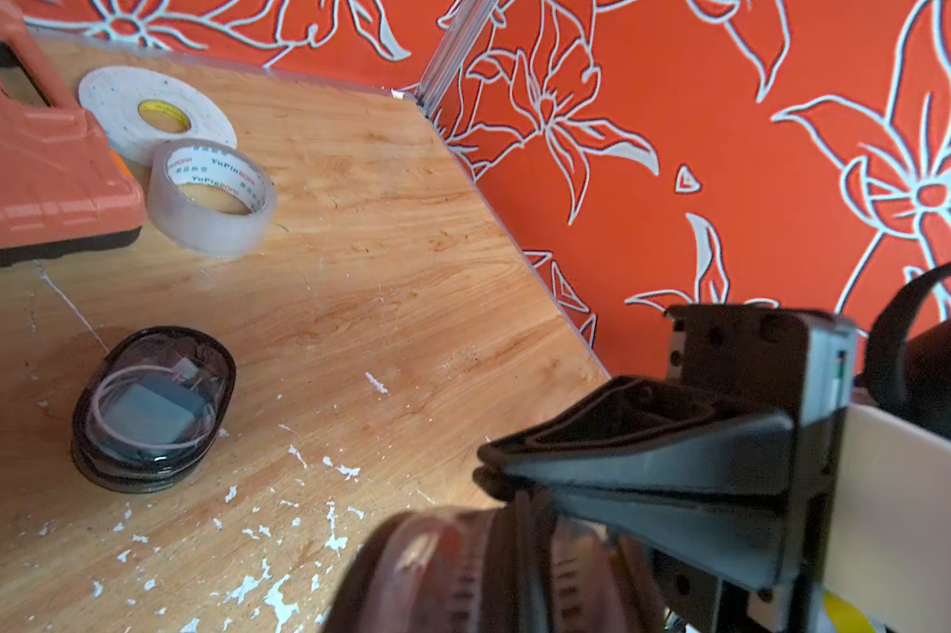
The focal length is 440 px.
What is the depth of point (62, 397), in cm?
29.1
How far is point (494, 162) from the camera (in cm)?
83.5
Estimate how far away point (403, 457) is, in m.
0.42
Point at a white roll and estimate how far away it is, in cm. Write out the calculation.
Position in the image: (200, 162)
Endpoints: (193, 249), (224, 147)
Apparent span = √((224 - 193)² + (249 - 147)²) = 107 px
Physical span ≈ 10.0 cm
Depth = focal length × physical span / apparent span = 440 × 10.0 / 107 = 41.1 cm
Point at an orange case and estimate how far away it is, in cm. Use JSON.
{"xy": [3, 183], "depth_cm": 28.0}
